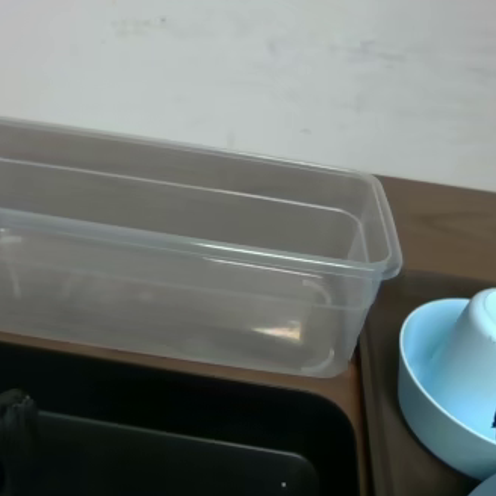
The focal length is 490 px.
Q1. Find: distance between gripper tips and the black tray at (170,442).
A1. about 19.7cm

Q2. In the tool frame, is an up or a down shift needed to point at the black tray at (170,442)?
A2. down

